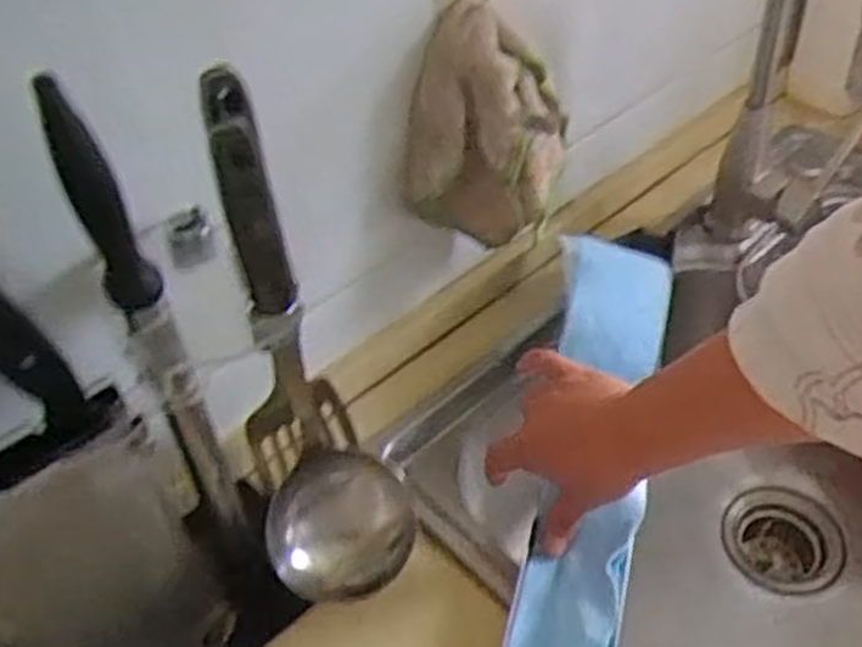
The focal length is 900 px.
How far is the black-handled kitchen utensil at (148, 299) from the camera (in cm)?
47.1
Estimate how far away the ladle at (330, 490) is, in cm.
49.3
